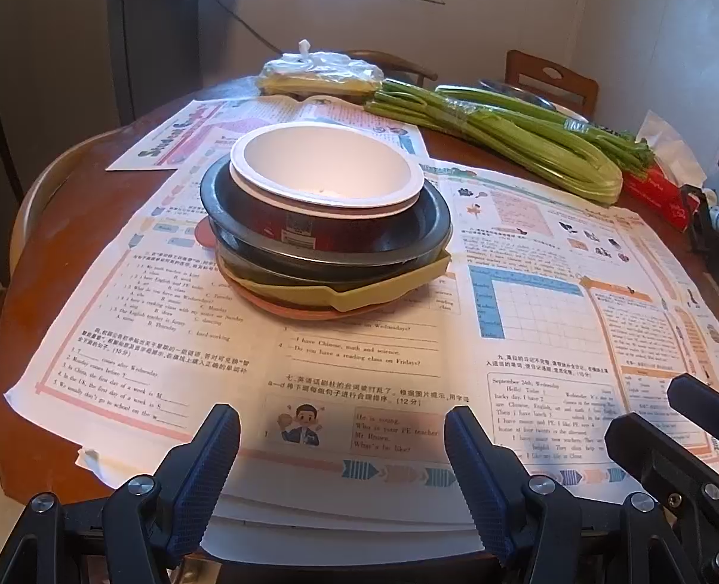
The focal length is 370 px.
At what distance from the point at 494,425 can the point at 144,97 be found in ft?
3.604

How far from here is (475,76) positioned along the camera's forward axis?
127.8cm

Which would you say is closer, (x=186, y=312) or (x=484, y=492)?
(x=484, y=492)

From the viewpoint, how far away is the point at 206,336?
8.02 inches

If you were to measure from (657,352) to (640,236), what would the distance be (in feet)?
0.782

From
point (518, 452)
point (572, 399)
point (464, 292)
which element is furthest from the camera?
point (464, 292)

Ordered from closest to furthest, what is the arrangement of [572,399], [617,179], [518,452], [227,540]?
[227,540] < [518,452] < [572,399] < [617,179]

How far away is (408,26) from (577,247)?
1.269 meters

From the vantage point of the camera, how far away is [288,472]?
0.508 ft

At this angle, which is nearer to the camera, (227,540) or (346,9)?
(227,540)

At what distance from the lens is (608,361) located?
0.228m

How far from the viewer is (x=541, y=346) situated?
0.229 m

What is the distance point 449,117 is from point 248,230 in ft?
1.391

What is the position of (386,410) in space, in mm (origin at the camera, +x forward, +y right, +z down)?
(186, 14, 62)

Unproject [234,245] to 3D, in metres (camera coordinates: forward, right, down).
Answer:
(0.184, -0.065, -0.025)

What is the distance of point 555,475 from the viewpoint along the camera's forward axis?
0.164 meters

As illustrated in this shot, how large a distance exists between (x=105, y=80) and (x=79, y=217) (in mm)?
646

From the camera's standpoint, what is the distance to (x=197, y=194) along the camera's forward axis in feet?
1.009

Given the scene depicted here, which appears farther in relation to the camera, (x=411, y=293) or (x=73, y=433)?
(x=411, y=293)

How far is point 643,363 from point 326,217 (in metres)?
0.271

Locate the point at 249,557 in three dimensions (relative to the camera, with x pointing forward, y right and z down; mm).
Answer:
(124, -47, 114)

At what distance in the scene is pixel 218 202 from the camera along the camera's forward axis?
180 mm

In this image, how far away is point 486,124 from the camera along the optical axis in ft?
1.485
